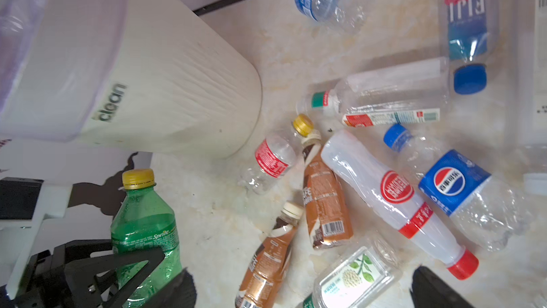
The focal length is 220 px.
Suppose the blue-labelled bottle seen at (486, 207) is moved to where the barcode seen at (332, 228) now sits. Which way does it go in the image, left or right?
left
In 'from the camera, the blue-labelled bottle seen at (486, 207) is on the ___ of the barcode', which option is correct, left or right?
right
If the two vertical halves of the frame changed places, would the yellow cap seen at (136, 178) be found to the left of the centre line?
no
